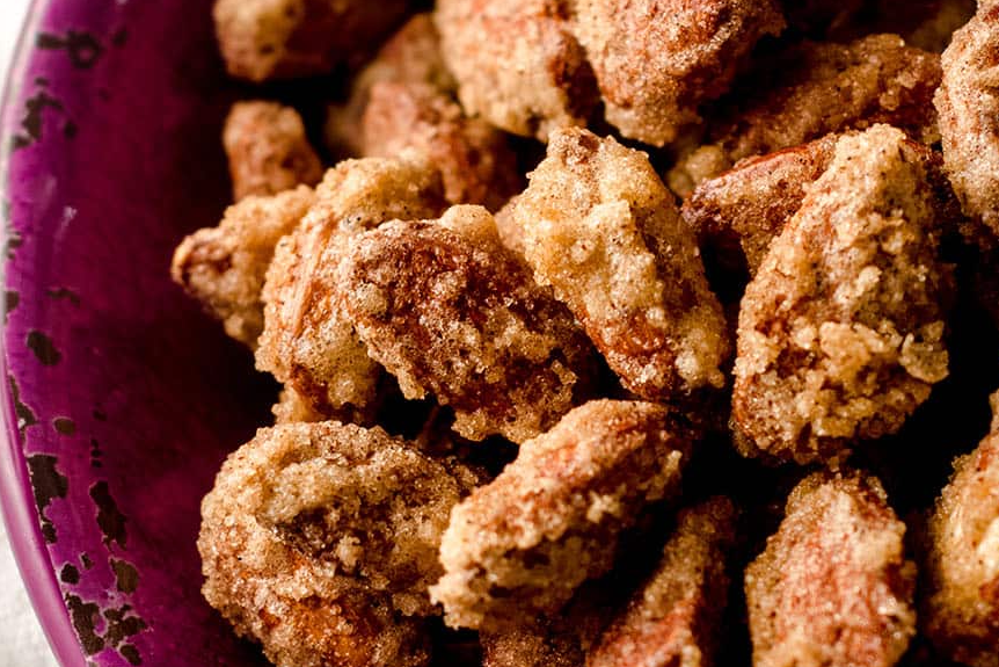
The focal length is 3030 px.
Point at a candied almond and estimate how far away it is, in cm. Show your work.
Pixel: (844, 306)
Edge pixels: (793, 458), (902, 135)
Apparent size = √((902 − 793)² + (458 − 135)²) = 341 px
Actual size ≈ 2.6 cm
Depth = focal length × actual size ÷ apparent size = 3030 × 2.6 ÷ 341 = 23.1 cm
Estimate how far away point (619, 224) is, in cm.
23.5
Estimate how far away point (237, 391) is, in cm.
27.1
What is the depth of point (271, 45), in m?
0.275
